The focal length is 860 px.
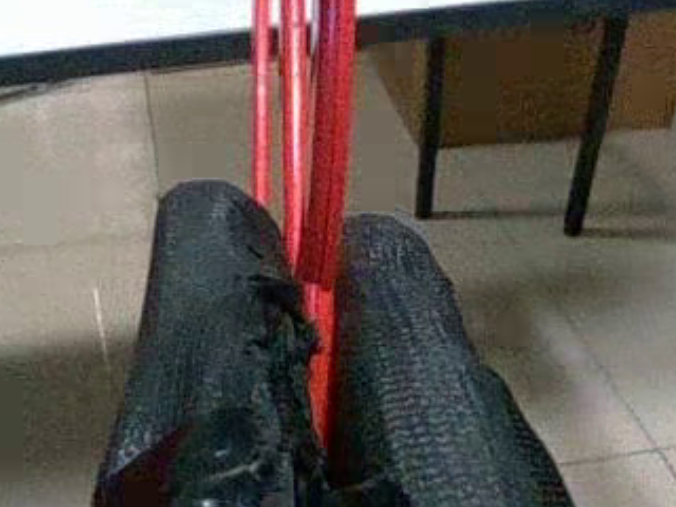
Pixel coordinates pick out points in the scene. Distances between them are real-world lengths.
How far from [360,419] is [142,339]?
0.018 meters

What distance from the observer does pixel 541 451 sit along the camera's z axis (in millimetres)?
67

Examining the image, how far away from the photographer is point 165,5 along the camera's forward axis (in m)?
0.421

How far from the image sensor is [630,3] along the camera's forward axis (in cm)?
45.2

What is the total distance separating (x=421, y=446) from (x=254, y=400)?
12 millimetres

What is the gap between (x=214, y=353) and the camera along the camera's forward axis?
6.2 centimetres

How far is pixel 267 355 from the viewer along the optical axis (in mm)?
63

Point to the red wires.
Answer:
(303, 51)

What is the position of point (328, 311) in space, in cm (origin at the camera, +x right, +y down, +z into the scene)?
(-0.1, 0.5, 7.9)

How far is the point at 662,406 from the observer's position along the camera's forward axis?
3.855ft

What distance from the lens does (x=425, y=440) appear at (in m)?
0.063

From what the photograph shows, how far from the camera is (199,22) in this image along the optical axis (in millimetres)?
404

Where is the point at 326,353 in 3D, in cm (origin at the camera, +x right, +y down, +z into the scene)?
(-0.1, 0.9, 7.6)
